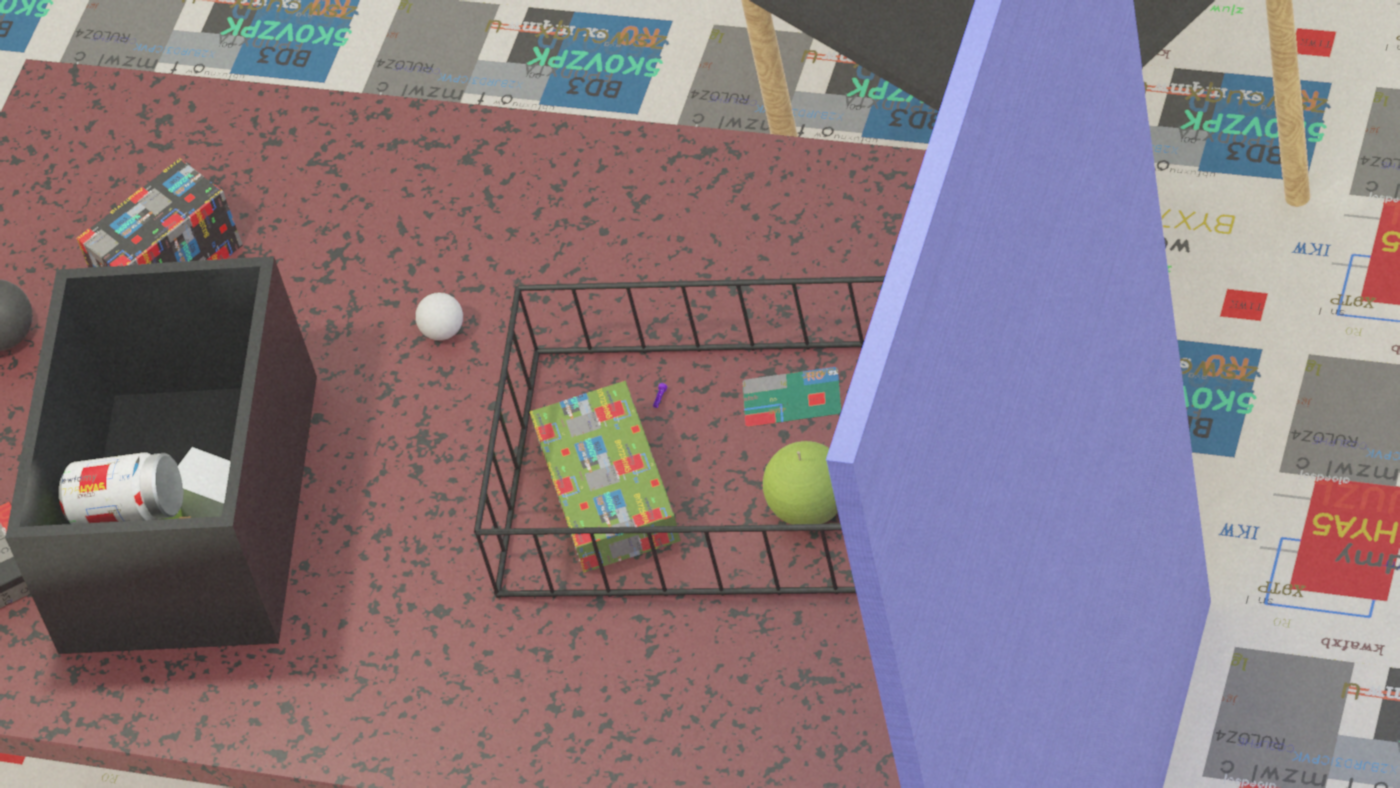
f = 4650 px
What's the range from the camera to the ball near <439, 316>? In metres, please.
4.21 m
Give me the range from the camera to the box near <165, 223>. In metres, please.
4.28 m
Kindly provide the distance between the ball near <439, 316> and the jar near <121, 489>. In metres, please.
0.36 m
